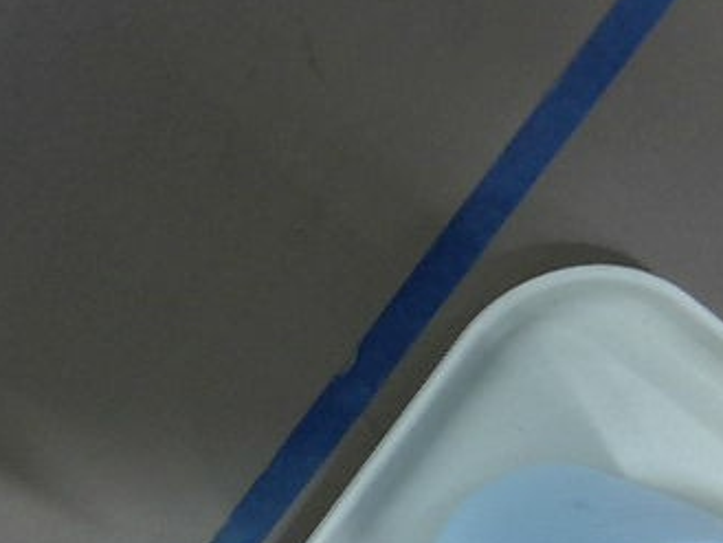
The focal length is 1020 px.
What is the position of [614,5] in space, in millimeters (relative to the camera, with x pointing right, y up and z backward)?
(54, 56, -226)

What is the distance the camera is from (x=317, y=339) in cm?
22.3

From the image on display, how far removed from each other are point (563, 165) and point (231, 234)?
0.07 metres

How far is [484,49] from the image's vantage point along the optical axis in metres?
0.22

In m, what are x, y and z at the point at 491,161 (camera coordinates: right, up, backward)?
(0.028, 0.024, -0.225)

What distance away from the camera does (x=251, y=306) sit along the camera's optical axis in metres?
0.22

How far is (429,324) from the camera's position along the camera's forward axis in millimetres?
227

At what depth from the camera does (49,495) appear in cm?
21.8

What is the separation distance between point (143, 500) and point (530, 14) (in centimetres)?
13.4

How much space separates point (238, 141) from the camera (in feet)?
0.71

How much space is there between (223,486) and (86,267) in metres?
0.06

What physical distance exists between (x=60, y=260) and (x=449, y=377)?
0.09 meters

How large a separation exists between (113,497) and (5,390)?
3.3 centimetres

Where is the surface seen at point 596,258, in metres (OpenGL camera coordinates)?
(0.052, 0.003, -0.231)

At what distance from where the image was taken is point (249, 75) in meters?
0.22

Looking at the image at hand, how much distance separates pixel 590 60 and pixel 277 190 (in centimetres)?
7.2

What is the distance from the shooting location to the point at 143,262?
217 millimetres

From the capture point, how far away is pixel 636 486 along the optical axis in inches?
8.74
